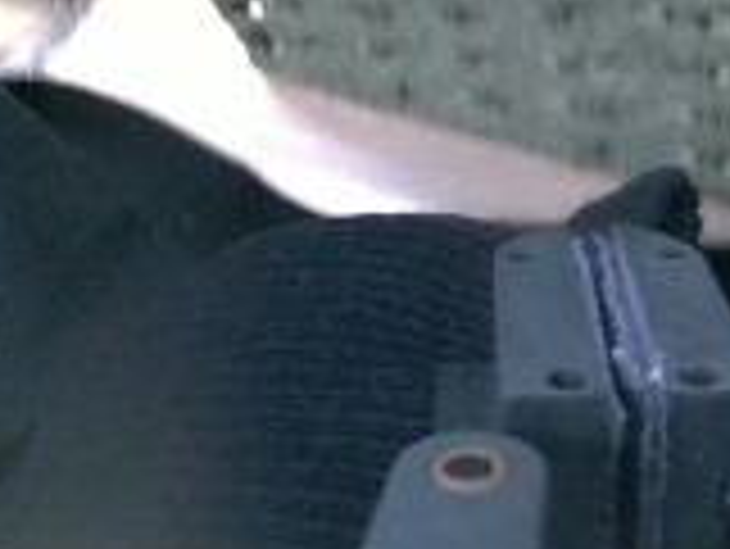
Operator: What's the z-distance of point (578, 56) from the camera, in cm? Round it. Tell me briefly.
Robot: Point (578, 56) sits 18 centimetres from the camera.
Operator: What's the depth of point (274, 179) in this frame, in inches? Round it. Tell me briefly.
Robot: From where the picture was taken, point (274, 179) is about 10 inches away.
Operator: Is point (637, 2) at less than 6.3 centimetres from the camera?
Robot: no
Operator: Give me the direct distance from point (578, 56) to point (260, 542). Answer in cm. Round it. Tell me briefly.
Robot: The segment joining point (578, 56) and point (260, 542) has a length of 10 centimetres.
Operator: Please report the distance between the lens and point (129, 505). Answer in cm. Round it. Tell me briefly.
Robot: Relative to the camera, point (129, 505) sits at a depth of 14 centimetres.
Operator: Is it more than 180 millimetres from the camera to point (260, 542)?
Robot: no
